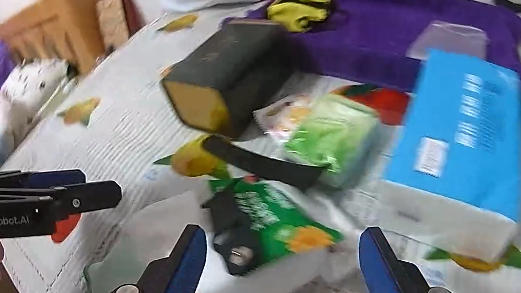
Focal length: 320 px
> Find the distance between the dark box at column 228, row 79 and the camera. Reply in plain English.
It's about 25.7 centimetres away.
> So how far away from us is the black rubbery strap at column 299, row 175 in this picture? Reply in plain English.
That's 23.0 centimetres.
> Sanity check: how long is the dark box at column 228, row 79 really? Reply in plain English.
I make the dark box at column 228, row 79 about 13.5 centimetres.
